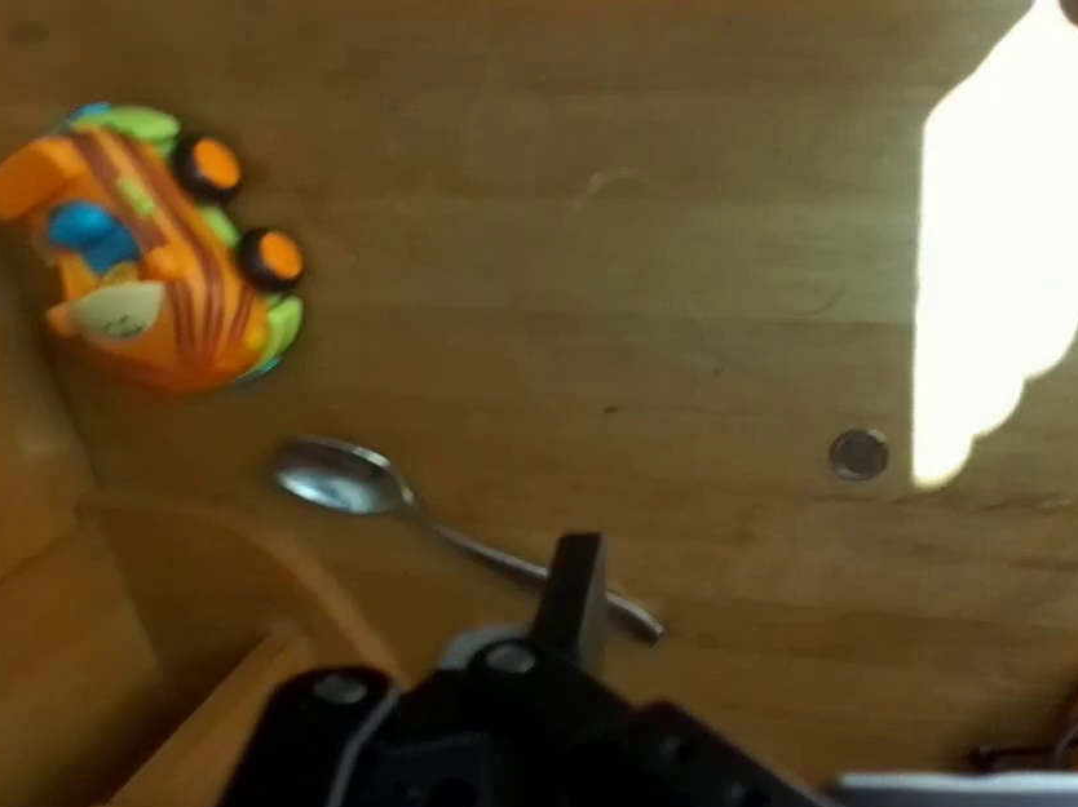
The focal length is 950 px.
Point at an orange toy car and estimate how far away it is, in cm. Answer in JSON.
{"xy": [179, 307], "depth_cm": 38.0}
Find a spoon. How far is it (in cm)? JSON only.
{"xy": [334, 473], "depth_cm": 45.6}
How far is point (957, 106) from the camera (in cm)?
34.0
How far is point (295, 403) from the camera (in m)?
0.46
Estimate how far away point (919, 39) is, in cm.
33.3
